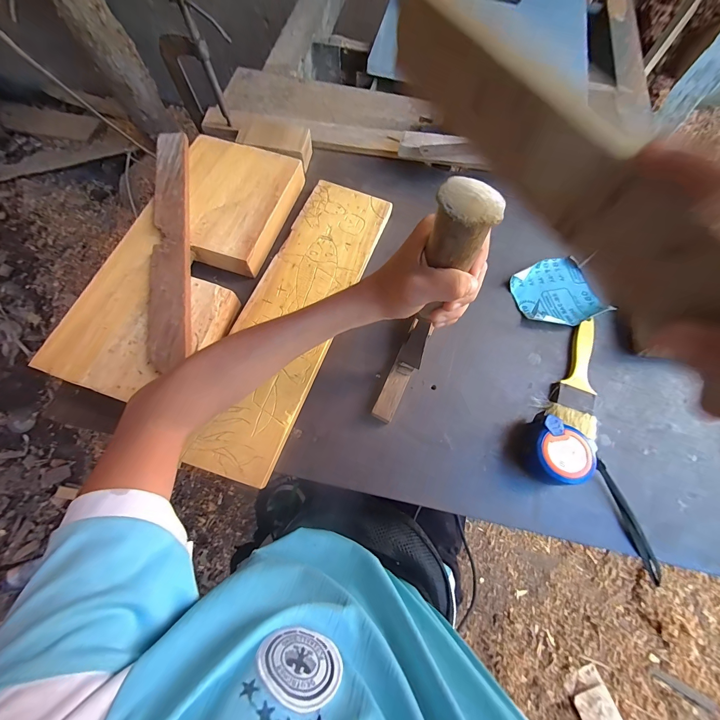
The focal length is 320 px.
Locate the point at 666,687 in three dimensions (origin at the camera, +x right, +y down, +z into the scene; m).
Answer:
(0.804, 0.858, 0.843)

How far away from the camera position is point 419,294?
211mm

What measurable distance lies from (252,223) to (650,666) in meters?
1.417

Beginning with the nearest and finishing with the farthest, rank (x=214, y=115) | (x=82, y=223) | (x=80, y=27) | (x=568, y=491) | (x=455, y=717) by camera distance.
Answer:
(x=455, y=717) → (x=568, y=491) → (x=214, y=115) → (x=80, y=27) → (x=82, y=223)

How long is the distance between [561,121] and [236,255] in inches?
14.16

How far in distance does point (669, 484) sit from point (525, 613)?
81.5 cm

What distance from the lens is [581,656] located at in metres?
0.874

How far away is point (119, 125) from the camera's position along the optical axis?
1303 mm

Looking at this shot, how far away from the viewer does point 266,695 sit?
178mm

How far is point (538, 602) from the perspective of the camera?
91.3 centimetres

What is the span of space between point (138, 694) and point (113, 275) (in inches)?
15.14

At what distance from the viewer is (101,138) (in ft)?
4.037

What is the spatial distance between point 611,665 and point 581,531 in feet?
3.118

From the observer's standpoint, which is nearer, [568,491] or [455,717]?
[455,717]

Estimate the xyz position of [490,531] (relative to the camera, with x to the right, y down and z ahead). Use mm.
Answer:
(394, 516, 970)

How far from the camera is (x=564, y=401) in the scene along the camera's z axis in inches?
14.67

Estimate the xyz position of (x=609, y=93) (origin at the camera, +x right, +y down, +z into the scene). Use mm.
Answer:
(475, -509, 614)

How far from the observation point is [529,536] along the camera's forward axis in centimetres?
96.8

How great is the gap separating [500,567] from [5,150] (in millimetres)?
2260

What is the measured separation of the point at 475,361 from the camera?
1.323ft

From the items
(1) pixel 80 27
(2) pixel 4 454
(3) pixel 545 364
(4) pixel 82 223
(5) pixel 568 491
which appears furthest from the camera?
(4) pixel 82 223

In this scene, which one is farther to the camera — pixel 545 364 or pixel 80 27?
pixel 80 27

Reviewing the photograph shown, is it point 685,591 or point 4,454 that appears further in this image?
point 4,454
